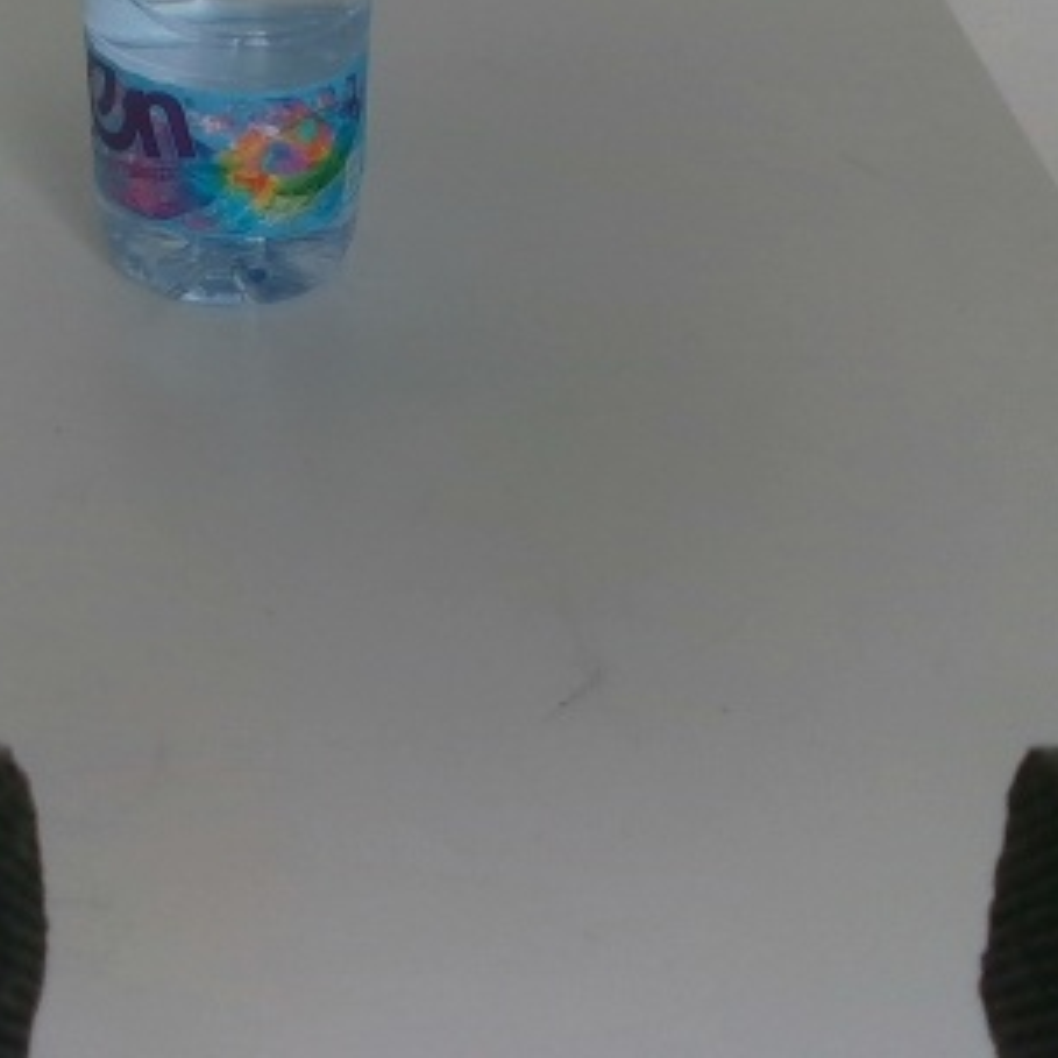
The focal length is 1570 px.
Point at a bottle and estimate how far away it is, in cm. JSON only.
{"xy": [228, 85], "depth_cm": 34.0}
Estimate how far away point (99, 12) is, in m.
0.344
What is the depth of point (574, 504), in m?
0.337
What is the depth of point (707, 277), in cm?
41.7
